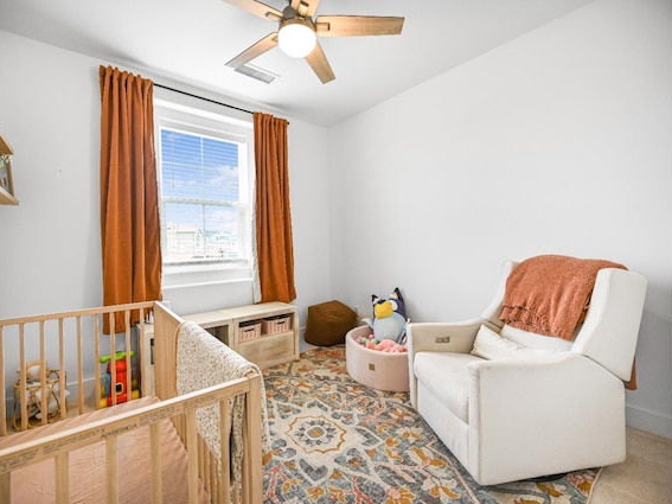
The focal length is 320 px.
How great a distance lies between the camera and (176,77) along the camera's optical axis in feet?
8.60

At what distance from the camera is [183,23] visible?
199 centimetres

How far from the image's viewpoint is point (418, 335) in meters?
1.99

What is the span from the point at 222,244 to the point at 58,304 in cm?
135

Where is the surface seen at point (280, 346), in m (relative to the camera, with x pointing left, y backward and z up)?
(0.51, -2.89, -0.87)

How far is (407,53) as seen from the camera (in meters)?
2.39

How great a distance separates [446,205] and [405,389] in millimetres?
1519

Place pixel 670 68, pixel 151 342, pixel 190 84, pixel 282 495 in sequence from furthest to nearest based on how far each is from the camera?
1. pixel 190 84
2. pixel 151 342
3. pixel 670 68
4. pixel 282 495

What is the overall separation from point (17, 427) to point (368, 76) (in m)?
3.46

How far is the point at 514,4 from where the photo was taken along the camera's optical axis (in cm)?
192

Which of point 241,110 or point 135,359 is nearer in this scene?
point 135,359

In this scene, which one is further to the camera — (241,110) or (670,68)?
(241,110)

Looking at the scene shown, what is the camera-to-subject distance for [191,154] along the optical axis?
2957 mm

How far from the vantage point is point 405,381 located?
2.31 metres

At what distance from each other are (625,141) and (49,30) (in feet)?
11.9

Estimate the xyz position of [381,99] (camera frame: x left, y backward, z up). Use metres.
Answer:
(-0.44, -3.17, 1.52)

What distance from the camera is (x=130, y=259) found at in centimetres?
236

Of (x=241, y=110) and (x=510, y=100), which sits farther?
(x=241, y=110)

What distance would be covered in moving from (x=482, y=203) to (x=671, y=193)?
994 millimetres

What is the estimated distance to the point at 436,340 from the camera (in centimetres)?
202

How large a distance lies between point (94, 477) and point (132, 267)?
164 cm

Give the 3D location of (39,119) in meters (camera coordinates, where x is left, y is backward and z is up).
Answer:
(2.03, -2.11, 0.91)

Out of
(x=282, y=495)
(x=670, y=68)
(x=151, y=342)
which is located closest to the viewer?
(x=282, y=495)
